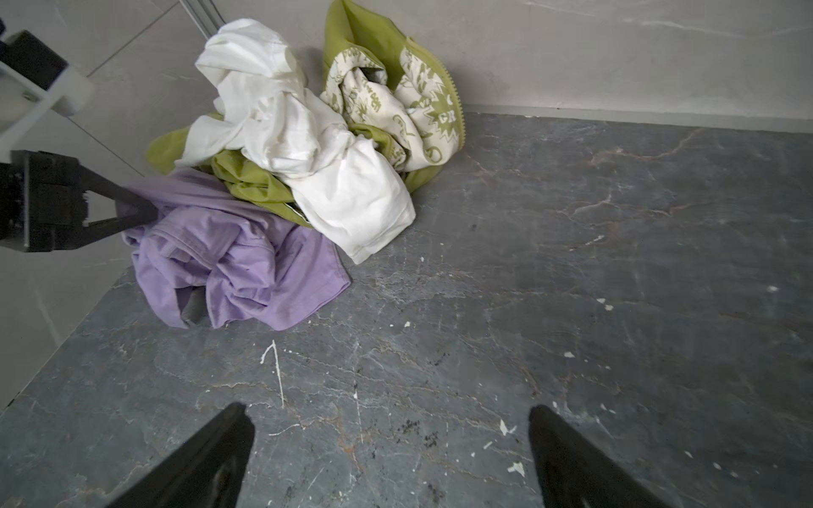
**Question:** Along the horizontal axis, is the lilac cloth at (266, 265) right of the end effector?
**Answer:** No.

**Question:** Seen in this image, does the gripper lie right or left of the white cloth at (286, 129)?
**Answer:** Right.

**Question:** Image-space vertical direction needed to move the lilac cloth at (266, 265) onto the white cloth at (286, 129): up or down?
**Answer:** Up.

